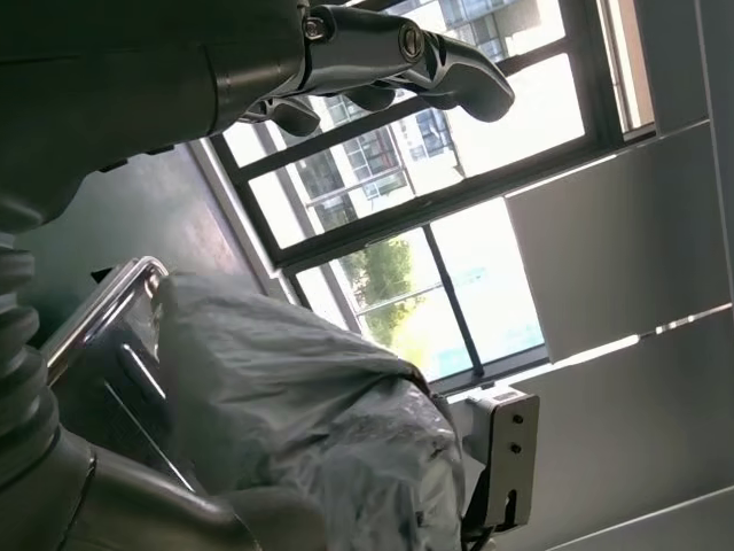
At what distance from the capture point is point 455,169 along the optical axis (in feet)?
9.449

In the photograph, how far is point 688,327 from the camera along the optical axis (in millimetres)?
2814

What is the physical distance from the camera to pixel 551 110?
274.7cm

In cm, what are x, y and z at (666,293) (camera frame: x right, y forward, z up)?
(168.9, 276.6, -10.1)

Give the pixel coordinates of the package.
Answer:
(310, 426)

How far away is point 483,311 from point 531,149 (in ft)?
3.385

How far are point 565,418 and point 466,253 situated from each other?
1182 millimetres

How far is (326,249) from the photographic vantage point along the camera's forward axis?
3.036m

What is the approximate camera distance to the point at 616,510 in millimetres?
3183

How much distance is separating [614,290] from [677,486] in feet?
4.690

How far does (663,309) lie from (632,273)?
289mm

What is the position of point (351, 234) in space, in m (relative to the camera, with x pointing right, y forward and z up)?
(-0.093, 3.003, 0.244)

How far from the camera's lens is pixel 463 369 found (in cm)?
332.4

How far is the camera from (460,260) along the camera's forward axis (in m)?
3.071

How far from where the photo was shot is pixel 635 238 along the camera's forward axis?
8.852ft

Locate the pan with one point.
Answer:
(108, 293)
